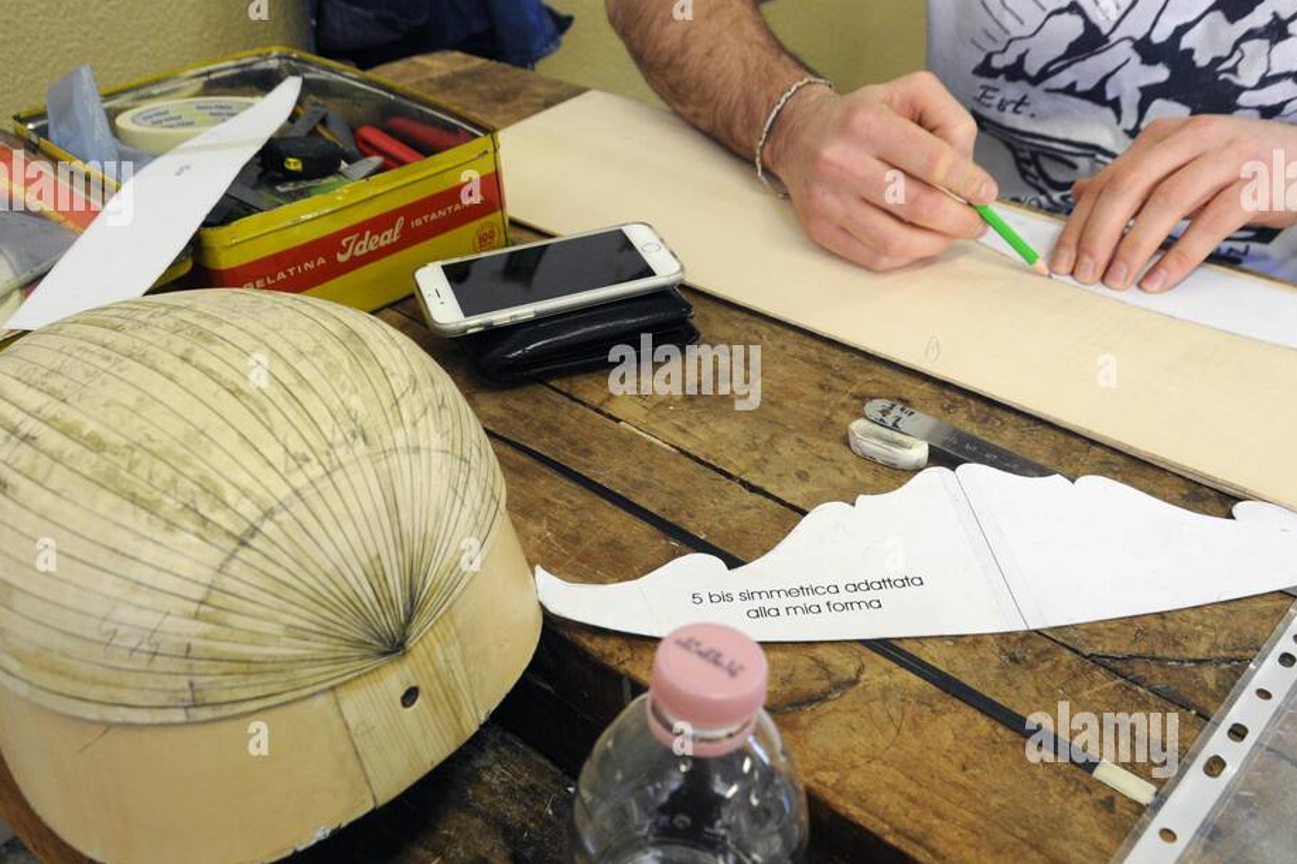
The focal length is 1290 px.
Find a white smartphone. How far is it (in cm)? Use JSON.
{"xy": [543, 279], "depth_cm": 61.1}
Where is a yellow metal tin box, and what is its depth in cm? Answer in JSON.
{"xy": [333, 212], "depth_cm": 58.5}
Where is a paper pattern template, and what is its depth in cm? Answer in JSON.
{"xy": [995, 560], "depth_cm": 49.5}
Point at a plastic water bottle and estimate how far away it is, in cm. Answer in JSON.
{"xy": [686, 827], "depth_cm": 41.3}
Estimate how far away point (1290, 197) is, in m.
0.690
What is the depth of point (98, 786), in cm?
38.2
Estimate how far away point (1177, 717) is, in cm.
44.1
